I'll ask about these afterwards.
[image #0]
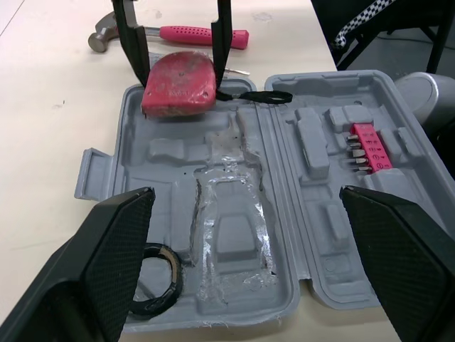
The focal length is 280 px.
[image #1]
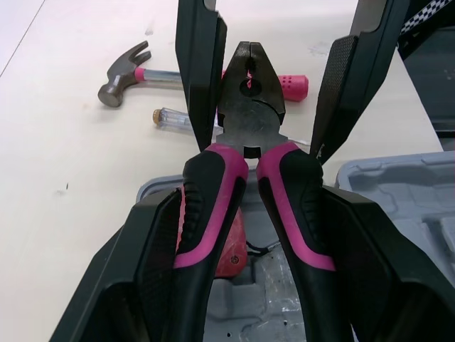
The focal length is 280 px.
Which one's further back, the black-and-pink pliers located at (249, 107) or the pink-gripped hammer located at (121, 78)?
the pink-gripped hammer
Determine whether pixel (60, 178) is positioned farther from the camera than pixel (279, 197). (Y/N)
Y
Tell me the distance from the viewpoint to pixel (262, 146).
0.114 m
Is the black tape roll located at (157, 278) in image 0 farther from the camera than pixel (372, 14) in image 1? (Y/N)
Y
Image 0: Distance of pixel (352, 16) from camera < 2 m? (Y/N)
Y
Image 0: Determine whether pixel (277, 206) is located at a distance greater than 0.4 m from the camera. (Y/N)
N
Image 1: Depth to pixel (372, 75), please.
0.094 m
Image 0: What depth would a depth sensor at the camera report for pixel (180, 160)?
0.224 m
